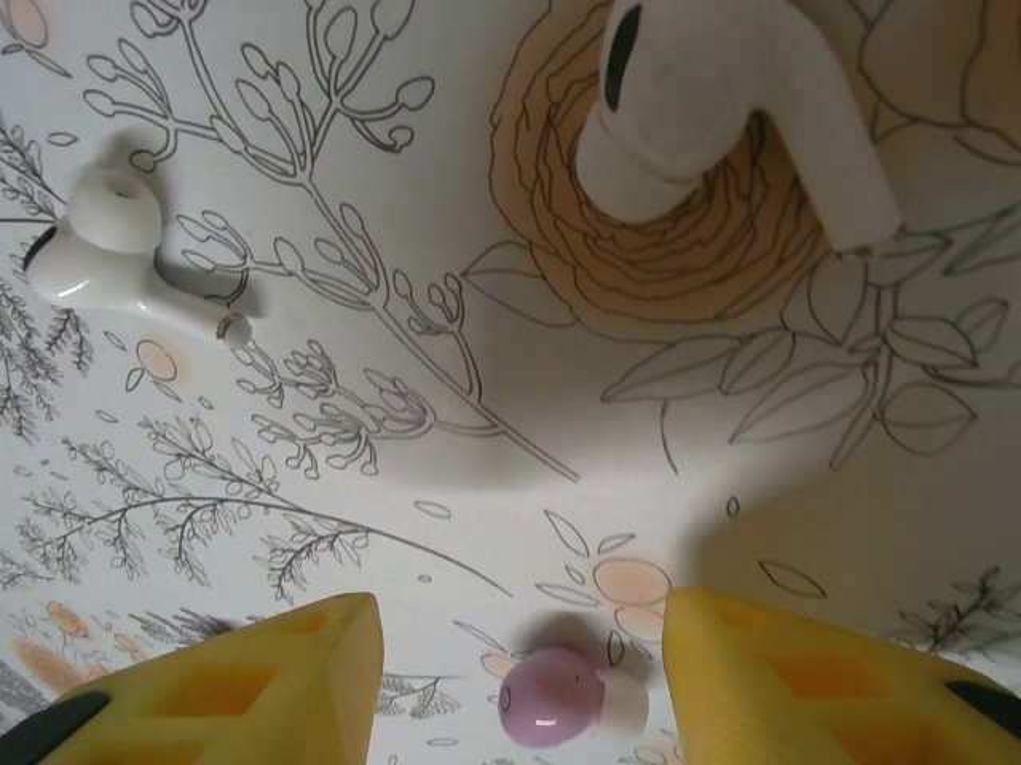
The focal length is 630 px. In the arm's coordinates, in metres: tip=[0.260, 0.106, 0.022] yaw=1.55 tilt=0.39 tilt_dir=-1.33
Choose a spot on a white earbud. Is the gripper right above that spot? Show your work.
White earbud: pixel (93, 262)
Spot straight below the gripper: (551, 555)
Offset right in the image ≈ -0.066 m
Offset up in the image ≈ 0.048 m
Image right, in the arm's axes = (cos(yaw), sin(yaw)) = (cos(1.55), sin(1.55)) = (0.021, 1.000)
Image up, in the arm's axes = (-sin(yaw), cos(yaw)) = (-1.000, 0.021)
Move = offset right × image right + offset up × image up = -0.066 × (0.021, 1.000) + 0.048 × (-1.000, 0.021) = (-0.049, -0.065) m
New position = tip + move = (0.260, 0.106) + (-0.049, -0.065) = (0.211, 0.041) m
Distance to move = √((-0.049)² + (-0.065)²) = 0.081 m
Lined up (within 0.02 m)? 0.081 ≥ 0.02, so no
